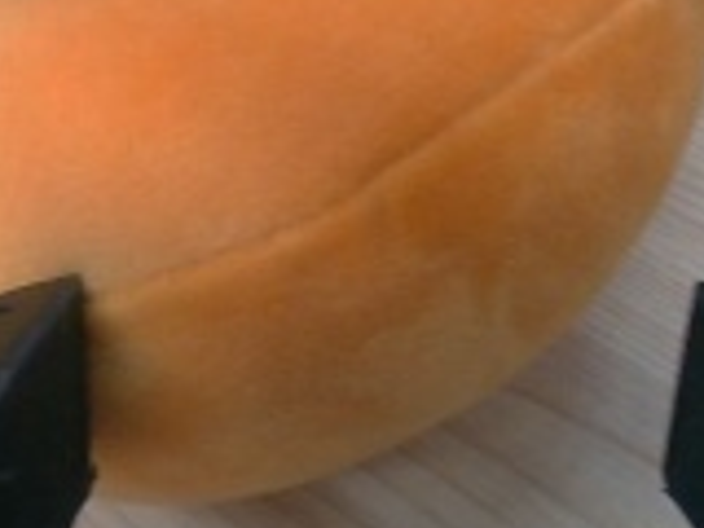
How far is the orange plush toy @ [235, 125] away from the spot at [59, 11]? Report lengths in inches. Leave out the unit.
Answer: 1.0
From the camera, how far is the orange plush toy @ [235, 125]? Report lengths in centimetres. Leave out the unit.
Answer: 10.4
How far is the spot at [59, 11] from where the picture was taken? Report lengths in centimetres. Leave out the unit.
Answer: 10.7
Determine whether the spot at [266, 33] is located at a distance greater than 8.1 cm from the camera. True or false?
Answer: true
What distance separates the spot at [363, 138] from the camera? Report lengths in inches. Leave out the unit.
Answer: 3.8
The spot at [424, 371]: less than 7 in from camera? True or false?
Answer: true
